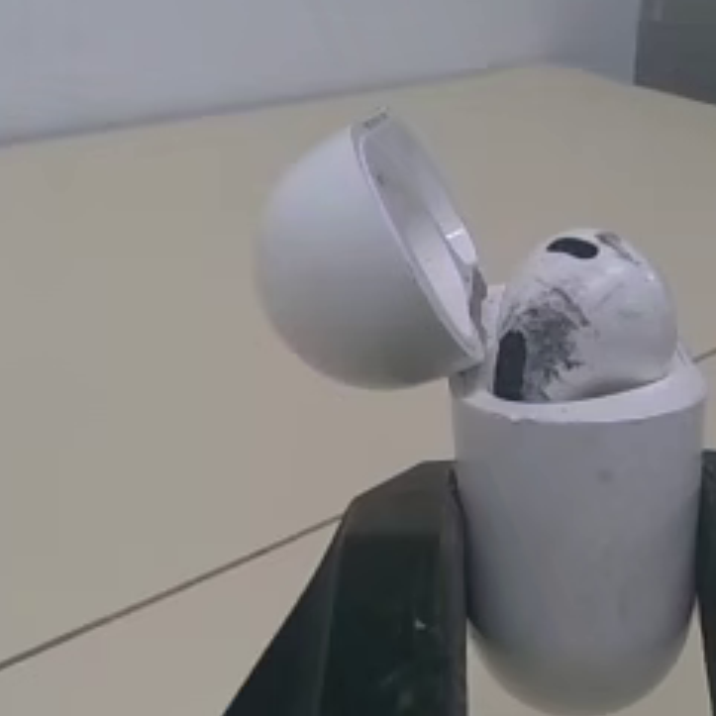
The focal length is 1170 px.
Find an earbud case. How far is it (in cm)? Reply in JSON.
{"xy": [574, 551], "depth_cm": 8.4}
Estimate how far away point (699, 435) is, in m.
0.09
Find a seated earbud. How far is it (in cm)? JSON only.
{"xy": [583, 313], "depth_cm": 8.5}
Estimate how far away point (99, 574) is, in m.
0.28
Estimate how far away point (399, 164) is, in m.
0.09
